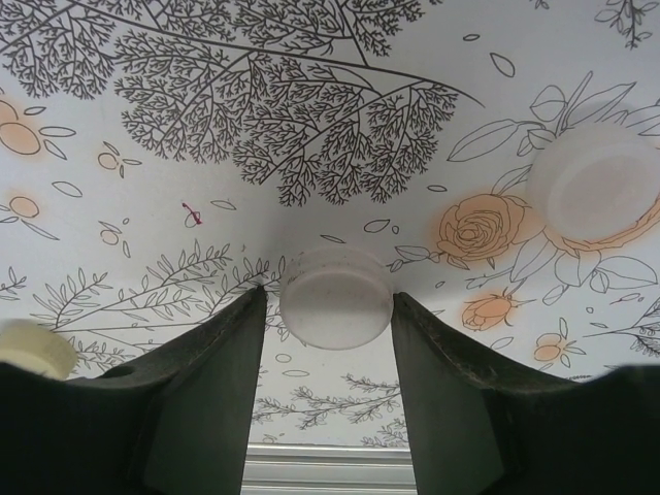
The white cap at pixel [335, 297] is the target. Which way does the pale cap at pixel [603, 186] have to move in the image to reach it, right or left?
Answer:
Left.
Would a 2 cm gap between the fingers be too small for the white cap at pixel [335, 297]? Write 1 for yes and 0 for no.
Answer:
1
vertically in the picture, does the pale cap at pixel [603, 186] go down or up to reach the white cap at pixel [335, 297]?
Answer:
Down.
